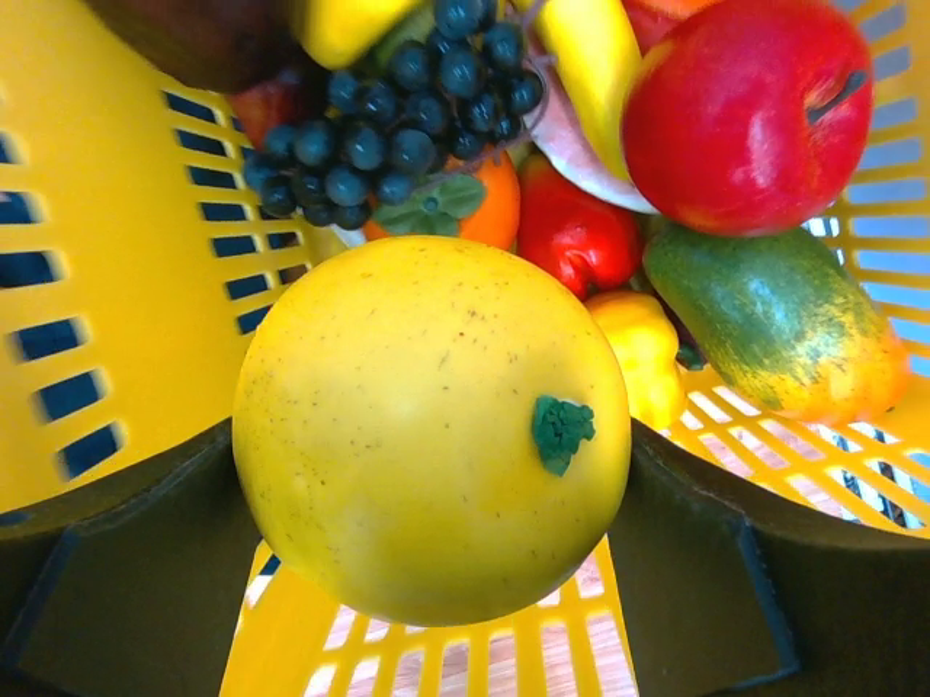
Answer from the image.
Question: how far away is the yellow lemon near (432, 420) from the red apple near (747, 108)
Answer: 14.8 centimetres

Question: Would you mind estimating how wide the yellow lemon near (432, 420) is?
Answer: 7.6 centimetres

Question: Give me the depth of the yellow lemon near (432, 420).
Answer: 9.1 centimetres

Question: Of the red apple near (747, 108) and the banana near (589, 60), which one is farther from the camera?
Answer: the banana

